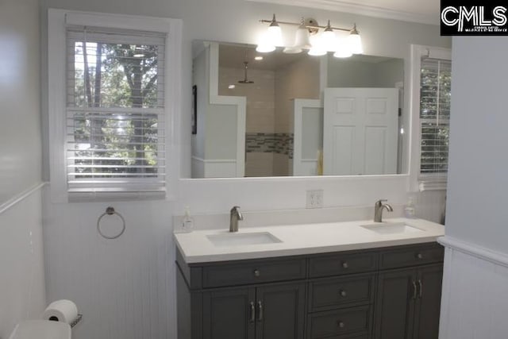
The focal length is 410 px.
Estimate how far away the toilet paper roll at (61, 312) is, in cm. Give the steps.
Edges: (44, 311), (78, 311)
Physical size: about 15.6 cm
Size in the image = 78 - 44 = 34 px
Distance = focal length * physical size / size in the image = 410 * 15.6 / 34 = 188.1 cm
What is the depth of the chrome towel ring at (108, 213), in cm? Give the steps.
Edges: (110, 206), (110, 239)
Physical size: about 20.7 cm
Size in the image = 239 - 206 = 33 px
Distance = focal length * physical size / size in the image = 410 * 20.7 / 33 = 257.2 cm
